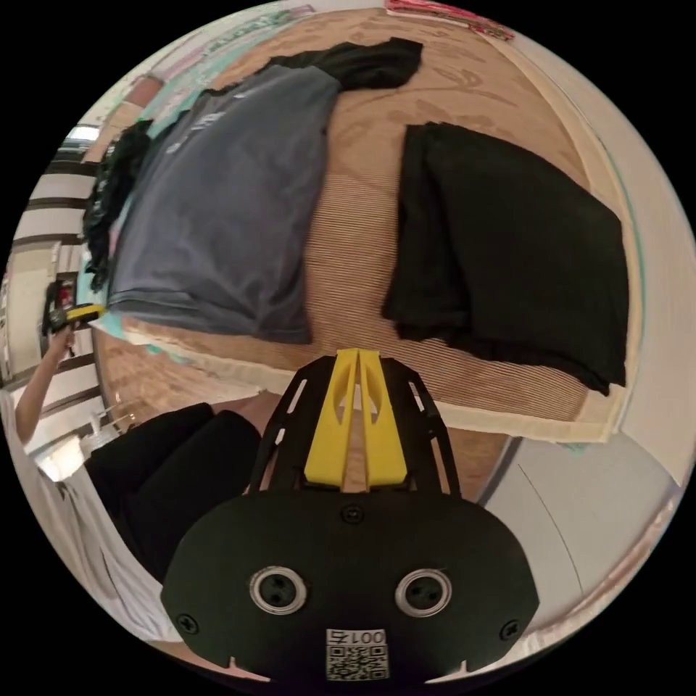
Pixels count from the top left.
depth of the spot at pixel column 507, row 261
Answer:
0.158 metres
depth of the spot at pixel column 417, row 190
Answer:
0.182 metres
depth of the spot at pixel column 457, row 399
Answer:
0.234 metres
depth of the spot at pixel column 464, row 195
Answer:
0.162 metres
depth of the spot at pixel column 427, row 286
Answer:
0.195 metres
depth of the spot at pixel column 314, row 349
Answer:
0.272 metres
